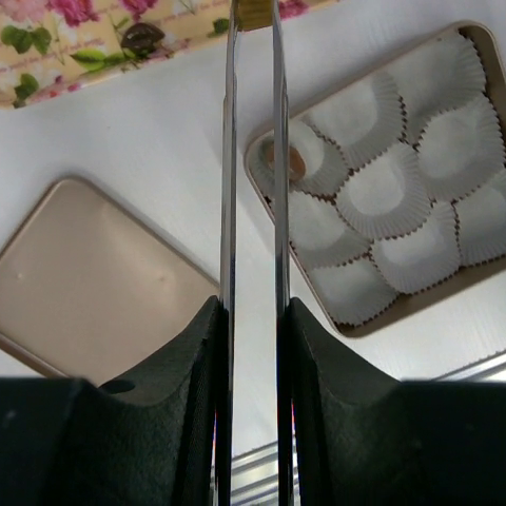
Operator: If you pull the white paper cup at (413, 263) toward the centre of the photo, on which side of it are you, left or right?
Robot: Left.
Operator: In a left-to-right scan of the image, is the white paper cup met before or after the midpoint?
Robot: After.
